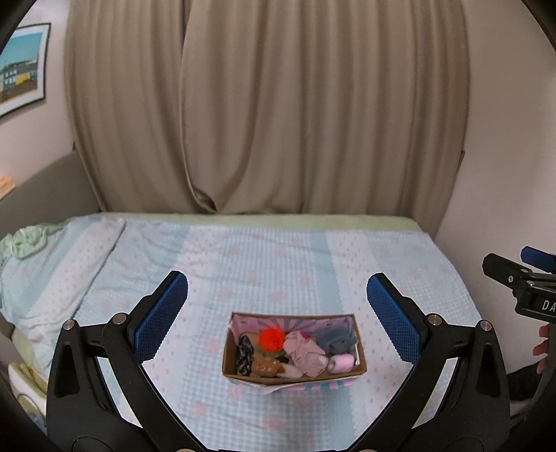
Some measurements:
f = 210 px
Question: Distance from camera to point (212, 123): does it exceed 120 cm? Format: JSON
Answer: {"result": false}

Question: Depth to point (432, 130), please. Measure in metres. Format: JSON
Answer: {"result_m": 0.779}

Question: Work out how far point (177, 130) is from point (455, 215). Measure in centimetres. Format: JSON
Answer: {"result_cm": 148.6}

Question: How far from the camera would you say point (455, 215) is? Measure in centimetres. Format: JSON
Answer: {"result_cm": 86.9}

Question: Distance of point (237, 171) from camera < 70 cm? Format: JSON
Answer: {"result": false}

